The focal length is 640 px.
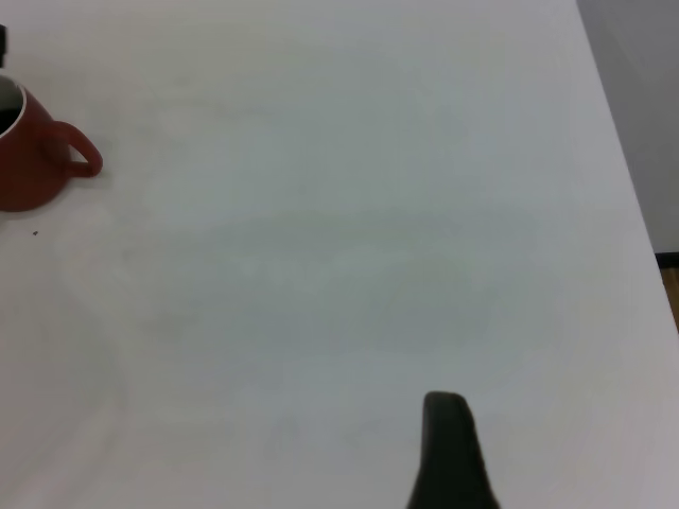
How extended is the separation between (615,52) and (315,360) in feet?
1.864

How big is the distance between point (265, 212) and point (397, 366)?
18.0cm

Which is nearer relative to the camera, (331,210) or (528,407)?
(528,407)

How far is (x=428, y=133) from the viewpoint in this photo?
0.611m

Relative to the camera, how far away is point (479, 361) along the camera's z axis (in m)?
0.502

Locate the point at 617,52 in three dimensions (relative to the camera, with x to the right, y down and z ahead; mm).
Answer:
(346, -253, 794)

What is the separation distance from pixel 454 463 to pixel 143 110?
59.1 centimetres

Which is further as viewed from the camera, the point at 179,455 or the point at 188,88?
the point at 188,88

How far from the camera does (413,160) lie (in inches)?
23.43

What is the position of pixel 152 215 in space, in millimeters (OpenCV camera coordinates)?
(-159, -39, 569)

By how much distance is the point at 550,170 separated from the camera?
0.589 metres

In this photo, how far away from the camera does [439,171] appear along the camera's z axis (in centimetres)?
58.9

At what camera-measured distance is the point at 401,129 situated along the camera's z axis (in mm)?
613

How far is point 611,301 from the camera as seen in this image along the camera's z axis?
0.525m

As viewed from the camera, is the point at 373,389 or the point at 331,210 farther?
the point at 331,210

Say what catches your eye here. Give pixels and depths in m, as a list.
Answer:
- red cup [27,159]: 0.524 m

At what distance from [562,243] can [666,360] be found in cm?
12.1

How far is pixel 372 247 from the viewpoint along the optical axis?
55.1 centimetres
